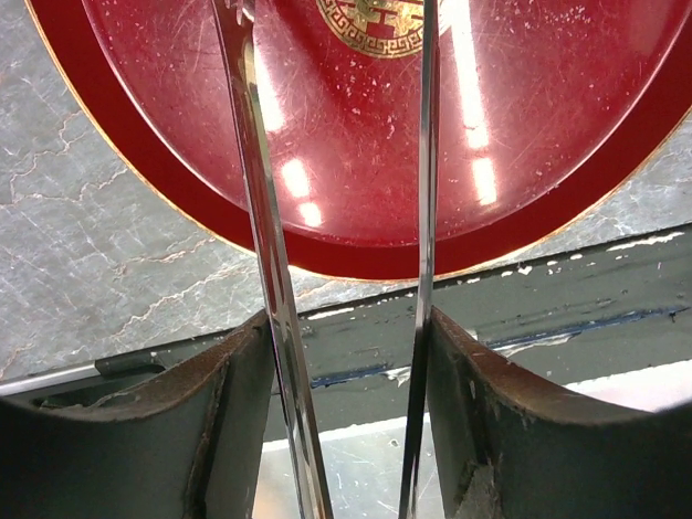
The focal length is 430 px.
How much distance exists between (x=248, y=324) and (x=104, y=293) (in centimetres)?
20.8

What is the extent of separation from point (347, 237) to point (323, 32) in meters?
0.110

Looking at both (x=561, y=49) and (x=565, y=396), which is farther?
(x=561, y=49)

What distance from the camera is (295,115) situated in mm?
223

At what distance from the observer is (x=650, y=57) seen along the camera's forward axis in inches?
8.07

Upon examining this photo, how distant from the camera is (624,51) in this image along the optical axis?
204 mm

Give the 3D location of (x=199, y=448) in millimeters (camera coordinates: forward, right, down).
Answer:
(74, -25, 33)

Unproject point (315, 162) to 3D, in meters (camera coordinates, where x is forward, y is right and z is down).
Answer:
(0.236, -0.016, -0.052)

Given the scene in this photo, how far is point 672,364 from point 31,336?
46.5 cm

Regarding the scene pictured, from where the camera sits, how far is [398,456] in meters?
0.367

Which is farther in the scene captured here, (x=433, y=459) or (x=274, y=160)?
(x=433, y=459)

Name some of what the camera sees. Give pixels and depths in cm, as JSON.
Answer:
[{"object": "red plate", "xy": [358, 162], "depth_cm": 23.6}]

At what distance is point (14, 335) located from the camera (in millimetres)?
310

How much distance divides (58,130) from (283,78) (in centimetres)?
12.7

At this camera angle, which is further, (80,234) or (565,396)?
(80,234)

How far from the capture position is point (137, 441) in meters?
0.053

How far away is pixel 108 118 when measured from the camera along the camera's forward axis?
0.208m

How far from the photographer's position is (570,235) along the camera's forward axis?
261 mm
